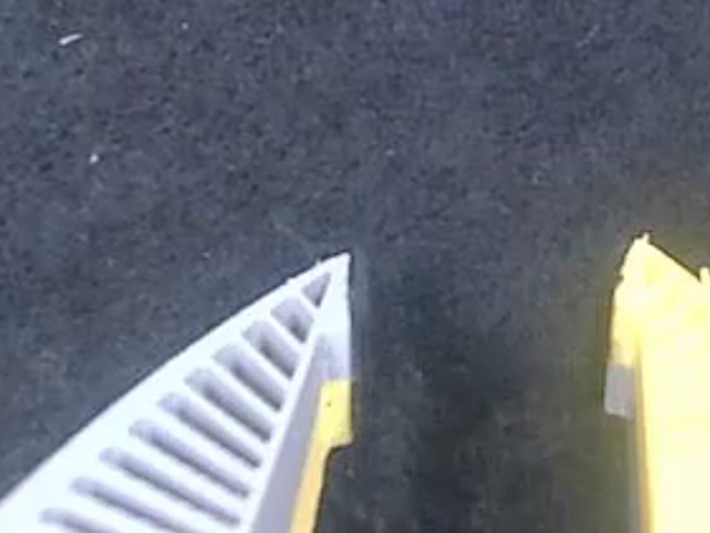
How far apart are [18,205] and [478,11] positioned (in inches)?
2.46

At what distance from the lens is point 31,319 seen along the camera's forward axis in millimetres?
147

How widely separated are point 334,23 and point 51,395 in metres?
0.057

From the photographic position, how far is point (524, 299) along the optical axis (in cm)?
15.4

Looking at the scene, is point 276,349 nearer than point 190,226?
Yes

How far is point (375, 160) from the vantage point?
15.0 cm

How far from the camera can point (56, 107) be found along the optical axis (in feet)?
0.476

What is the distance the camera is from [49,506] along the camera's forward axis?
3.74 inches

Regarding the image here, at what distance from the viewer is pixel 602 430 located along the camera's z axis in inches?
6.18

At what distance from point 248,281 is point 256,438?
0.045 metres

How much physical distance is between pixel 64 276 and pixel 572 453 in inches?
2.76

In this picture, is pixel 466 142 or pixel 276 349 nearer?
pixel 276 349

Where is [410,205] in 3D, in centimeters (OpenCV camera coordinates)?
(0.7, -0.8, 15.1)

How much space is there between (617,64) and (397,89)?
0.031 m

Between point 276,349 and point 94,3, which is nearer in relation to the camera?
point 276,349

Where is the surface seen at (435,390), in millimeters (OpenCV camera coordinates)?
(11, 16, 154)

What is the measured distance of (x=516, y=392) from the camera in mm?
155

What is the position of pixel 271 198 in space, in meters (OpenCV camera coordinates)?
(-0.011, -0.009, 0.149)

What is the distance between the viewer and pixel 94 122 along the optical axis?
0.478ft

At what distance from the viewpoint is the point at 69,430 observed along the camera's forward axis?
0.487ft

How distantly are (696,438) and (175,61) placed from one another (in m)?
0.081
